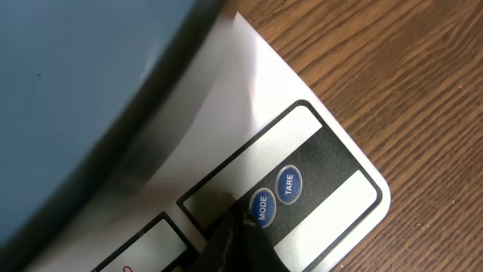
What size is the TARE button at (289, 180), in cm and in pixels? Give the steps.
Real size ≈ 1.6 cm
Opposite edges: (289, 165), (289, 204)
Apparent size = 204 - 165 = 39 px
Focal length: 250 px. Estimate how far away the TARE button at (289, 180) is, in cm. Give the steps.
Depth = focal length · real size / apparent size = 250 · 1.6 / 39 = 10.3 cm
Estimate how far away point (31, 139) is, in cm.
9.7
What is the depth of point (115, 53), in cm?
10.2
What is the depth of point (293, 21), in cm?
13.5
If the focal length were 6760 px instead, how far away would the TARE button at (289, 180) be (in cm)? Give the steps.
Depth = focal length · real size / apparent size = 6760 · 1.6 / 39 = 277.3 cm
